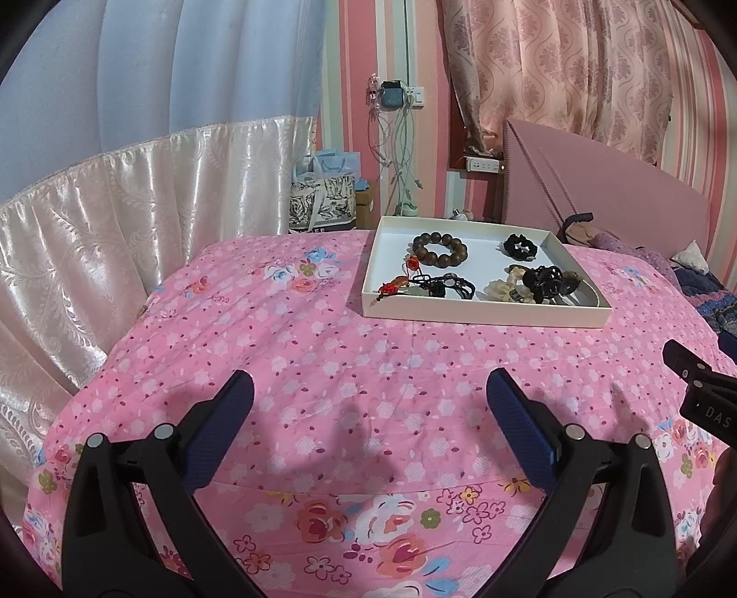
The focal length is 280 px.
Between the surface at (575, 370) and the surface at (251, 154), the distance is 711 mm.
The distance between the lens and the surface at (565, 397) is 212 mm.
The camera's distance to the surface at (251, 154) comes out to 561 mm.
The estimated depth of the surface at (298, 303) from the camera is 339 mm.
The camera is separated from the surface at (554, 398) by 214 mm.
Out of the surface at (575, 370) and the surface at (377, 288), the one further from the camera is the surface at (377, 288).
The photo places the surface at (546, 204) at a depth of 1008 mm.
